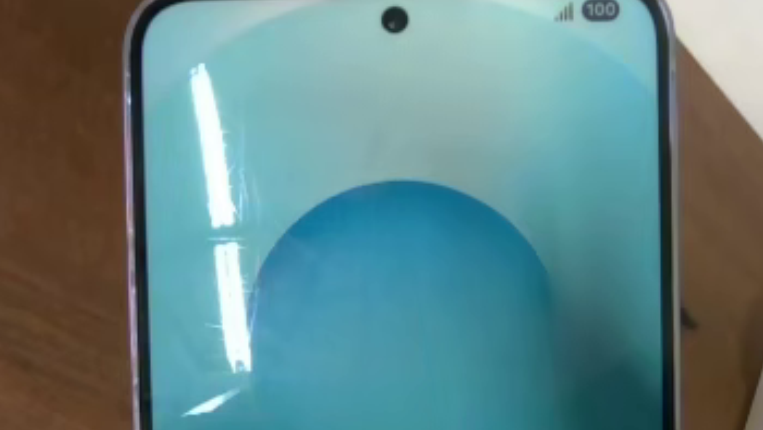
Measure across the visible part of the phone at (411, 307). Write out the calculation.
Actual span ~ 7.0 cm
Endpoints: (134, 314), (677, 302)
Apparent span = sqrt((677 - 134)**2 + (314 - 302)**2) = 543 px
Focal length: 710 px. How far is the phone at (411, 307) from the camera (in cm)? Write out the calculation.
Depth = focal length * actual span / apparent span = 710 * 7.0 / 543 = 9.2 cm
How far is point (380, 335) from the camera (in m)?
0.092
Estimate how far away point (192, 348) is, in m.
0.092
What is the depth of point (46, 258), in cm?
29.5
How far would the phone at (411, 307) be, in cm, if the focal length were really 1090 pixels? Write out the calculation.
Depth = focal length * actual span / apparent span = 1090 * 7.0 / 543 = 14.1 cm
